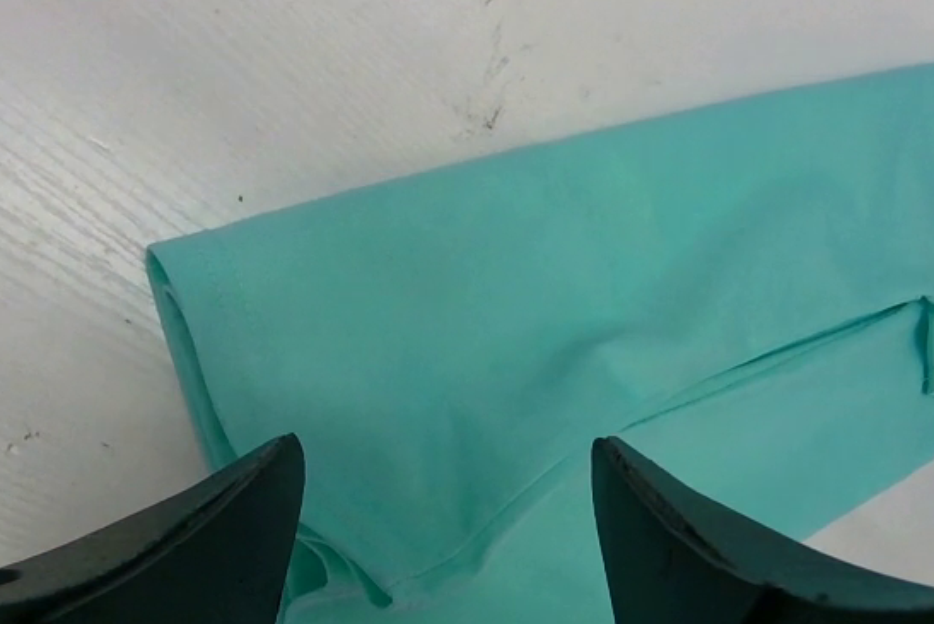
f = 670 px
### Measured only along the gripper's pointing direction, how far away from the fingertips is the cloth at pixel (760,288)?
15.5 cm

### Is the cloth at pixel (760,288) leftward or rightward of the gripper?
right

